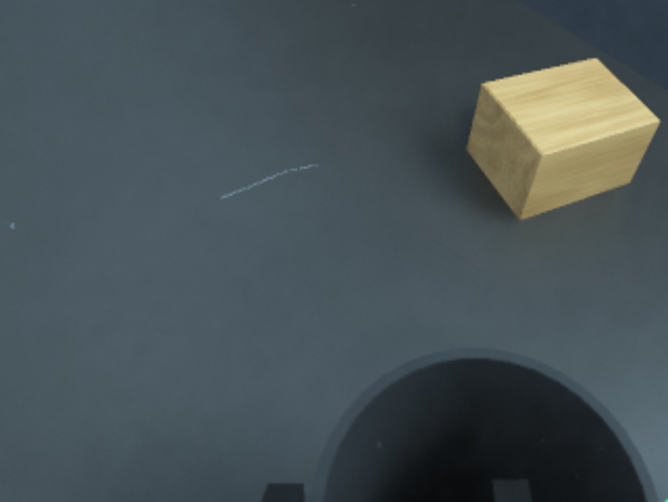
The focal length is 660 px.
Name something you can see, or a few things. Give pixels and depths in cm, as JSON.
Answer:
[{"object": "block", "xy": [558, 136], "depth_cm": 29.2}]

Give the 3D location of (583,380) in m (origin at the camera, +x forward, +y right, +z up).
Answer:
(0.269, 0.105, -0.054)

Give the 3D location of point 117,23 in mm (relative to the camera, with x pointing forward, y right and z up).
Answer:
(411, -124, 135)

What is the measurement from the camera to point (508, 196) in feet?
1.063

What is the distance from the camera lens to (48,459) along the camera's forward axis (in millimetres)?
254

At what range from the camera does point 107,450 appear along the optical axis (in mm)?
256

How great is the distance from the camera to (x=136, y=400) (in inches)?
10.50

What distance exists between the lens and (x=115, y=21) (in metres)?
0.412

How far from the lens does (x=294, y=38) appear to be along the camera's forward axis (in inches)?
16.12

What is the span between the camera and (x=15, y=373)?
0.899 ft

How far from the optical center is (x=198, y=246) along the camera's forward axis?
311 millimetres
